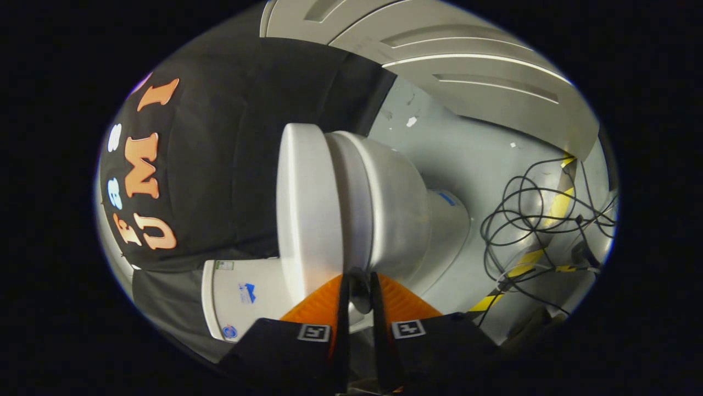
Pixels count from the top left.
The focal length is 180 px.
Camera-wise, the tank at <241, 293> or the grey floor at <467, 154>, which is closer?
tank

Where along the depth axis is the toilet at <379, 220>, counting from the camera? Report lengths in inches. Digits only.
6.1

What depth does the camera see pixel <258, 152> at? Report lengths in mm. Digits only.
890

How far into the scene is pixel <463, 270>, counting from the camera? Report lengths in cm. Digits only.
50.3

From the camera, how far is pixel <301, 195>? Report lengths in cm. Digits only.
13.5

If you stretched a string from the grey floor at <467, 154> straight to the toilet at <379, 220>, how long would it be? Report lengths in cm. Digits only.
61.2

